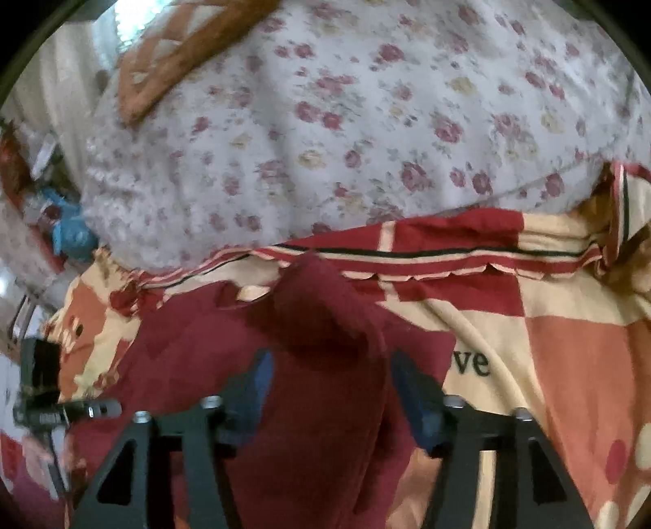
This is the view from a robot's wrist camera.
The distance between the lens and the point at (492, 297) is 18.1 centimeters.
The point at (408, 337) lies at a distance from the point at (449, 129) of about 19.2 centimeters.
The distance from the point at (367, 265) to the point at (251, 156) is 18.6 centimeters.
Looking at the point at (449, 129) and the point at (251, 156), the one further back is the point at (251, 156).
In camera coordinates, the point at (465, 433) has a depth of 5.9 centimeters.
Of the point at (408, 337) and the point at (367, 265), nearest the camera position is the point at (408, 337).
The range from the camera to the point at (487, 178) is 18.2 centimeters.
As the crow flies, the point at (465, 433) to the point at (487, 178) is 21.8 centimeters.
